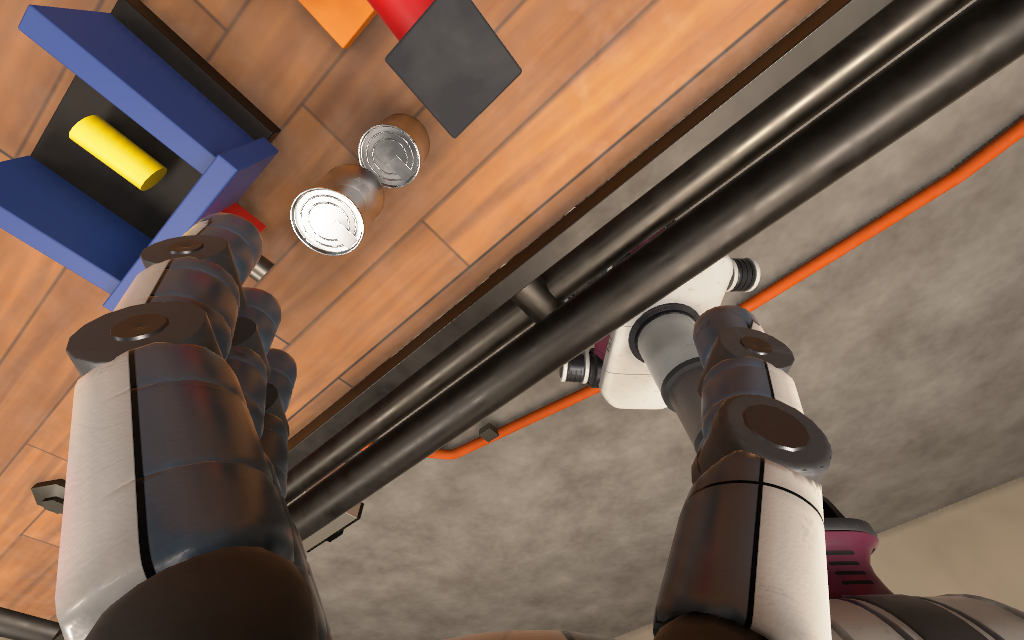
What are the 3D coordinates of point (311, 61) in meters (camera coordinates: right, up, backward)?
(-0.215, 0.278, -0.450)

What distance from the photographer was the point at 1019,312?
185.4 centimetres

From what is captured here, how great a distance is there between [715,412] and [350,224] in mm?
346

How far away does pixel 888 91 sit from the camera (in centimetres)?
53.6

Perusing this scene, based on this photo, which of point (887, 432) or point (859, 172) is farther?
point (887, 432)

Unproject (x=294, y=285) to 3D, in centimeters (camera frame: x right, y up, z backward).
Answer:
(-30.7, 4.9, -59.0)

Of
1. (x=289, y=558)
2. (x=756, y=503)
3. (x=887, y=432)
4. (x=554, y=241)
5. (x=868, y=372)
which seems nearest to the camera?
(x=289, y=558)

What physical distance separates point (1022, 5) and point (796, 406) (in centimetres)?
76.3

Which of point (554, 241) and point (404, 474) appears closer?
point (554, 241)

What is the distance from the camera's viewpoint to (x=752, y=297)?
67.25 inches

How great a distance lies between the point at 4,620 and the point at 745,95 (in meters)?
2.043

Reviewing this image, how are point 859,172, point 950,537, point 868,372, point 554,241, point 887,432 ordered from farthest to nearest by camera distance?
point 950,537 > point 887,432 > point 868,372 > point 859,172 > point 554,241

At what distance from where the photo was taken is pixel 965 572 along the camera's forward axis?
8.006 feet

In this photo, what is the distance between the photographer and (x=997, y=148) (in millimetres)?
1409

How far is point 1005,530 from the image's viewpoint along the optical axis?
244.0 cm

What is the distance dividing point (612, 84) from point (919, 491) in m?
3.428

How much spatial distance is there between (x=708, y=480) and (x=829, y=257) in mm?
1938

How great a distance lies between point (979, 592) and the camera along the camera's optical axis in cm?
236.0

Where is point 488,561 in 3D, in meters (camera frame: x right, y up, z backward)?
(-0.153, -1.576, -2.730)

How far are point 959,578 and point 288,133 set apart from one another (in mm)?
3877

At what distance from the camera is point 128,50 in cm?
38.7

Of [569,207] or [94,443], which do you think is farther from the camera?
[569,207]

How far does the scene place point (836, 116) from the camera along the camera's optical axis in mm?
563
